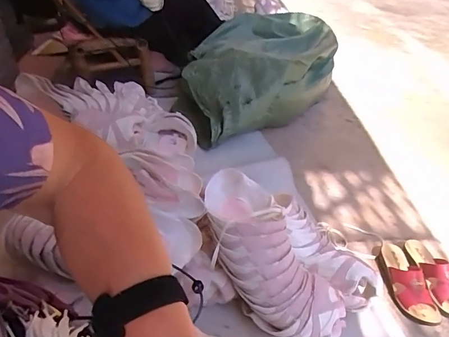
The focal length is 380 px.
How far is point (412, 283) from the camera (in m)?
0.93
